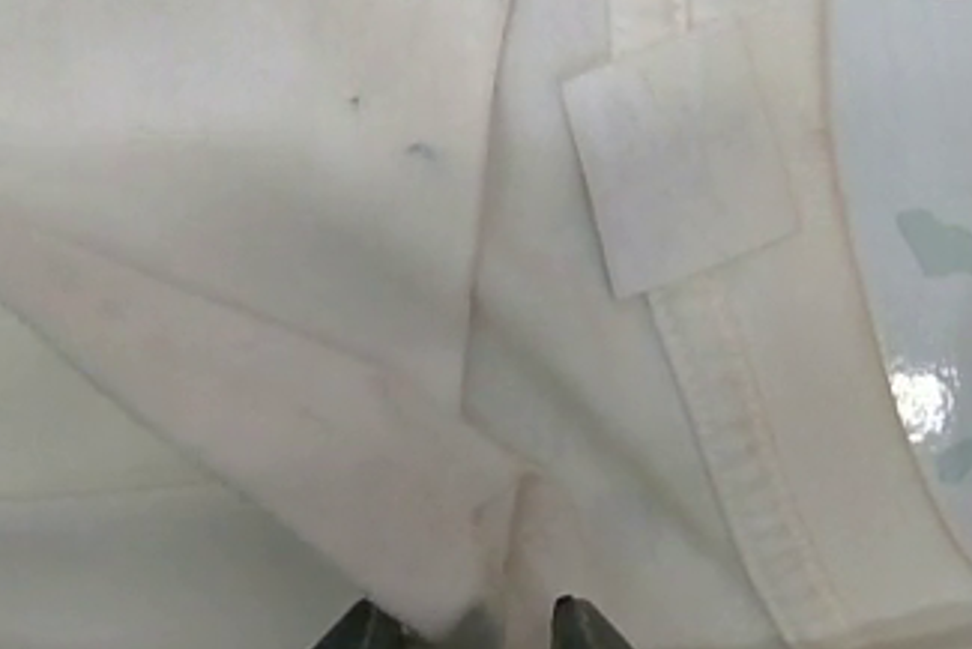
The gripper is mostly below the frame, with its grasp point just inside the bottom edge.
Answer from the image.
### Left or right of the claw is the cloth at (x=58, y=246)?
Confirmed: left.

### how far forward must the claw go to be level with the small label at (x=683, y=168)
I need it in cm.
The small label at (x=683, y=168) is 5.4 centimetres ahead.

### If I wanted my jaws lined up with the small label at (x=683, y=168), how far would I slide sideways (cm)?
About 2.8 centimetres right, I think.

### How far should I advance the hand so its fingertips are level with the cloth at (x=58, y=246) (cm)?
Still 4.5 centimetres.

